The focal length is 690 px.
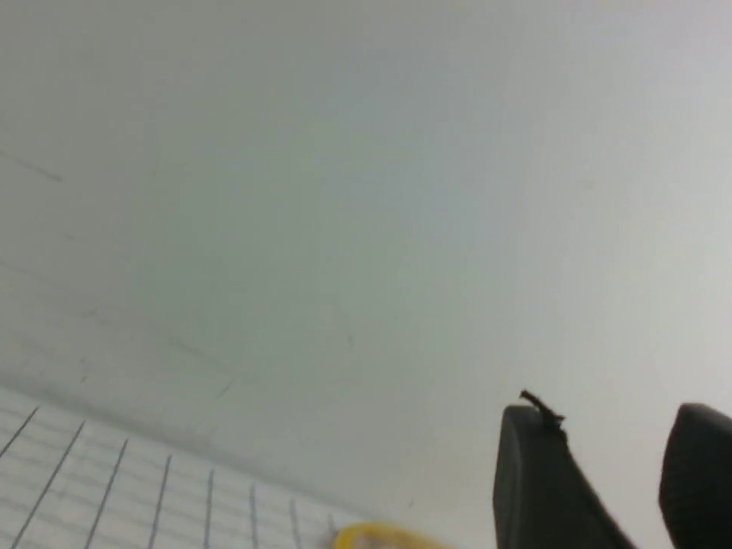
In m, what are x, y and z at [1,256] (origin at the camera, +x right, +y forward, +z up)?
(-0.354, 0.661, 0.017)

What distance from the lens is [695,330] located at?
845mm

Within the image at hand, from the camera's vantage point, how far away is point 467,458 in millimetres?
831

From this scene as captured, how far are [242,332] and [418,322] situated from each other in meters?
0.194

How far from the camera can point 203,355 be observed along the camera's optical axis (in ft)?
2.384

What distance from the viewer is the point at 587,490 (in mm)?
91

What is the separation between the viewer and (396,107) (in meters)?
0.702

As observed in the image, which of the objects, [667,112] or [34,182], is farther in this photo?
[667,112]

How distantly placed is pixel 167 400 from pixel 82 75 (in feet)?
1.108

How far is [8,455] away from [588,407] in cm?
63.5

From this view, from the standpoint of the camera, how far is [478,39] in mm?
700

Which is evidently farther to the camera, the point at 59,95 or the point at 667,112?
the point at 667,112

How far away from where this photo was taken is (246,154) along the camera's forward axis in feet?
2.245

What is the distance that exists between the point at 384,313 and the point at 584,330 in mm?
243

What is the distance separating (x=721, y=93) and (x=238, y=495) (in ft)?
2.234

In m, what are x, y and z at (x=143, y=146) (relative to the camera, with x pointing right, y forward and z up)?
(-0.215, 0.663, 0.124)

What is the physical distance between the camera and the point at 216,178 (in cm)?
68.4

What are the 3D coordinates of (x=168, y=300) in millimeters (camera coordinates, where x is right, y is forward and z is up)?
(-204, 704, -26)

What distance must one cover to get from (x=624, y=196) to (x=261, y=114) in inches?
16.12

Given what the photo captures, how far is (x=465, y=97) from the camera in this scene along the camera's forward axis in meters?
0.714
